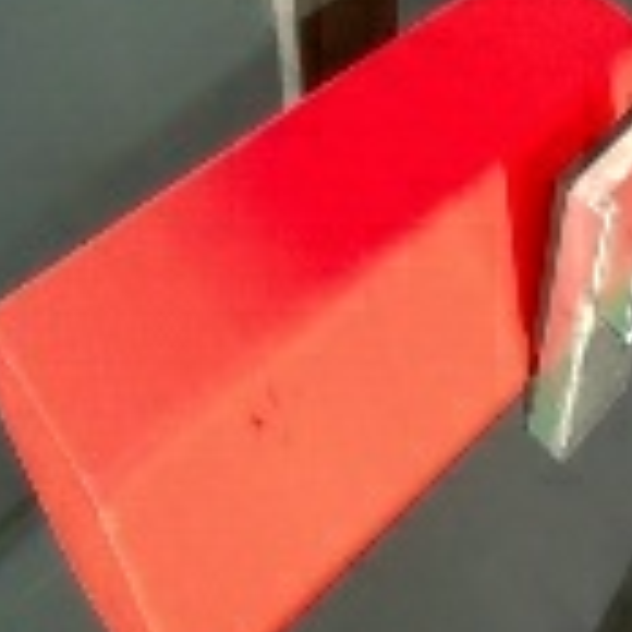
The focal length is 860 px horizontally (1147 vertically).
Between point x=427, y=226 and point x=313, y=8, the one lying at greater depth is point x=313, y=8.
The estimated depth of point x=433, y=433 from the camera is 12.0 centimeters.
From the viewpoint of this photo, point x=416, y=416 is 11.8 centimeters away.
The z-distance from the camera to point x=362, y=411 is 11.2 centimeters.
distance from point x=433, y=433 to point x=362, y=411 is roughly 1.3 centimeters
